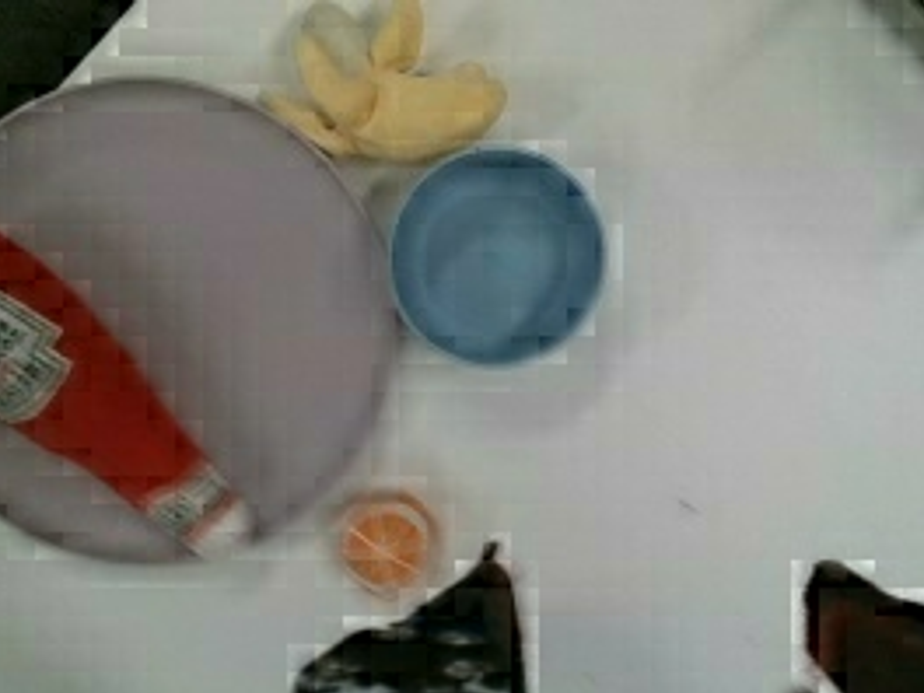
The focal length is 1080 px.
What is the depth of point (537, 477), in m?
0.596
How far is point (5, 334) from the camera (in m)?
0.539
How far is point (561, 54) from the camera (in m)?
0.601
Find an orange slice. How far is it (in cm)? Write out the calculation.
Location: (386, 540)
Edges: (386, 491), (386, 596)
Size in the image = 596 - 491 = 105 px
Actual size ≈ 5.7 cm
Distance = focal length × actual size / size in the image = 1080 × 5.7 / 105 = 58.6 cm
